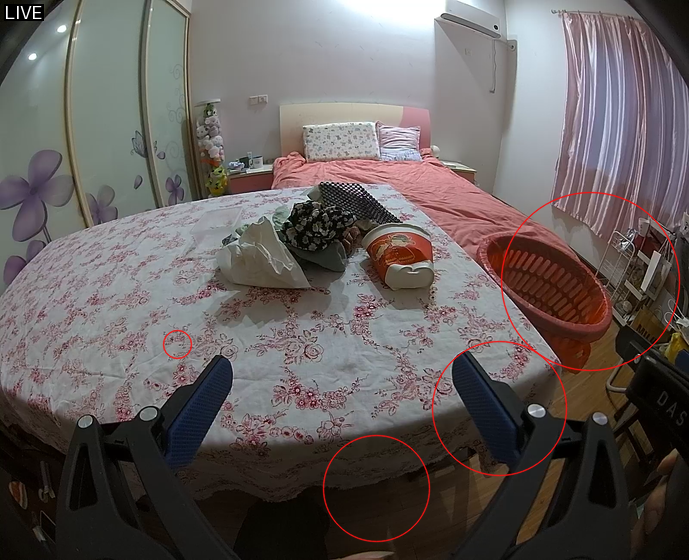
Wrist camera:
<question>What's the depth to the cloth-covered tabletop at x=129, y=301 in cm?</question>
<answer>25.7</answer>
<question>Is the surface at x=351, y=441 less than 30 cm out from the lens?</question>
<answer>Yes.</answer>
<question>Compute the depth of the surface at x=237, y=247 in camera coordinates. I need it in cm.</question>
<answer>25.2</answer>
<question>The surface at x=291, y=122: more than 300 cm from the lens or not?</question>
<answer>No.</answer>
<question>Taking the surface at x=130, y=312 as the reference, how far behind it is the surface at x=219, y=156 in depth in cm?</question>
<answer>175.4</answer>
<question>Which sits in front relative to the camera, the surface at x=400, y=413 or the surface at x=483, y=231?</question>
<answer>surface at x=400, y=413</answer>
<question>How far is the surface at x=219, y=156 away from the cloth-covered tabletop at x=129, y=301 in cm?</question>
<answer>223.5</answer>
